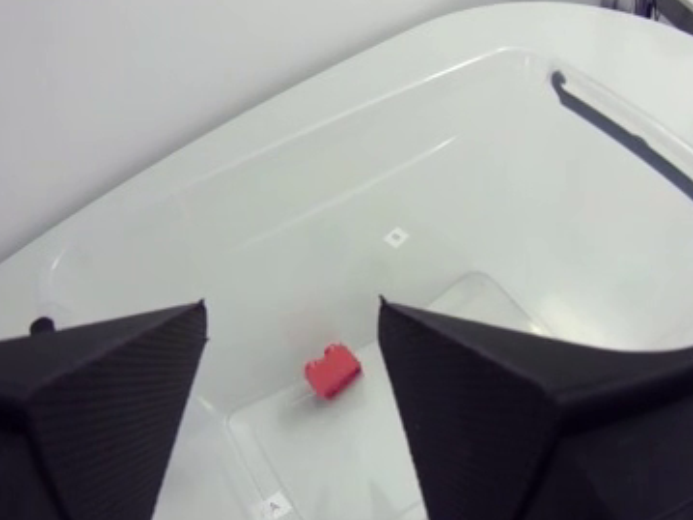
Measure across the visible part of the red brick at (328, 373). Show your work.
Physical span ~ 3.1 cm
Endpoints: (312, 388), (350, 354)
Span in the image = sqrt((350 - 312)**2 + (388 - 354)**2) = 51 px
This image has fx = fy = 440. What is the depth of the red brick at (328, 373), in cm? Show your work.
Distance = focal length * physical span / span in the image = 440 * 3.1 / 51 = 26.7 cm
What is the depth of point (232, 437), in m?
0.261
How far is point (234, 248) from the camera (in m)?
0.200
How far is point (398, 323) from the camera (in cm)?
9.2
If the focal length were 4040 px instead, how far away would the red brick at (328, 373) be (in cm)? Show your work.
Distance = focal length * physical span / span in the image = 4040 * 3.1 / 51 = 245.6 cm
